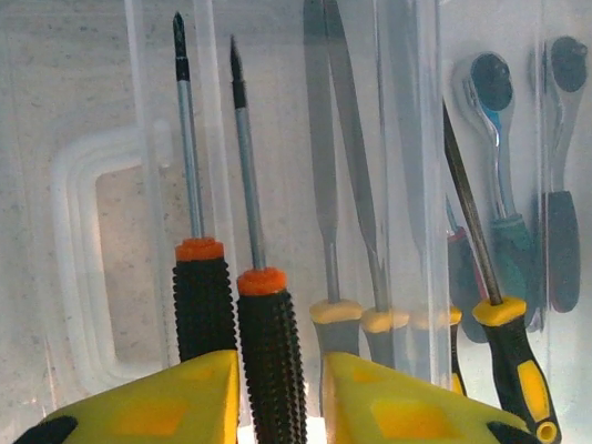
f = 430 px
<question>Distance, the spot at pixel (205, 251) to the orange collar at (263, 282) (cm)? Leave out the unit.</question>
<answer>1.5</answer>
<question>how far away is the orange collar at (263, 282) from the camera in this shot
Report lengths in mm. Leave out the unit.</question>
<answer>98</answer>
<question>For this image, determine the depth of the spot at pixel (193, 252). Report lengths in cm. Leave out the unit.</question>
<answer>9.4</answer>
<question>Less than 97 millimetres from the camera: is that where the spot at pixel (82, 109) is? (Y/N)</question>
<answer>N</answer>
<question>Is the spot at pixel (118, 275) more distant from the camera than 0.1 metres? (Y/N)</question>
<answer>Y</answer>
